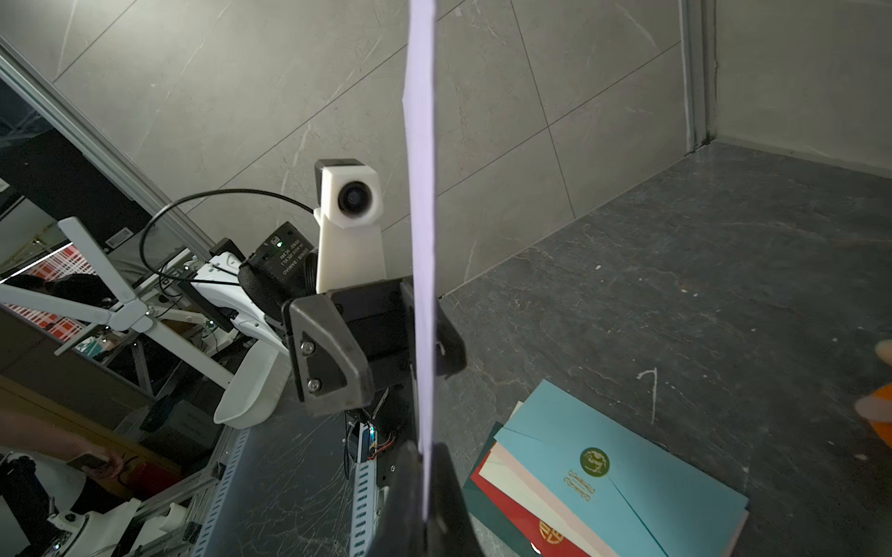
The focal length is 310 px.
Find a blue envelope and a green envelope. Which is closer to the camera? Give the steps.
Blue envelope: at (648, 503), depth ≈ 31.0 cm
Green envelope: at (481, 507), depth ≈ 38.6 cm
Compare the depths: 31.0 < 38.6
Closer to the camera: blue envelope
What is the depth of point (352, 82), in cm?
57.2
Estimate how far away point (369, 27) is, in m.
0.536
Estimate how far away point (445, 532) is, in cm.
6.3
